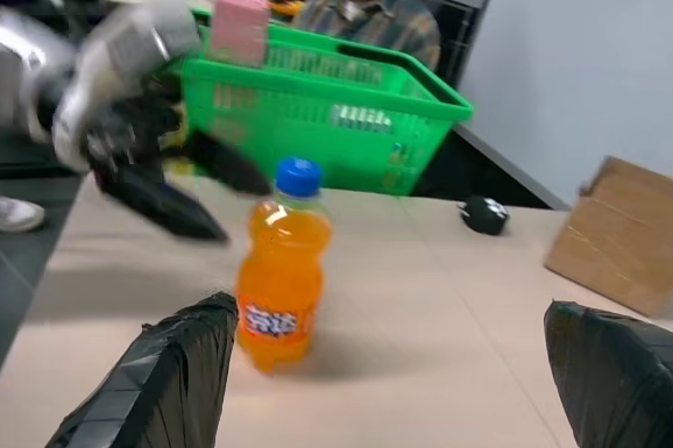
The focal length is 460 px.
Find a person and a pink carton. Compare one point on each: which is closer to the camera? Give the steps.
Person: pixel (366, 21), depth ~ 113.3 cm
Pink carton: pixel (240, 30), depth ~ 56.0 cm
Depths: 56.0 < 113.3
Closer: pink carton
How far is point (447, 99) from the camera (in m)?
0.66
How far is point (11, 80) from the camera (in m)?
0.27
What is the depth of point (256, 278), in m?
0.31
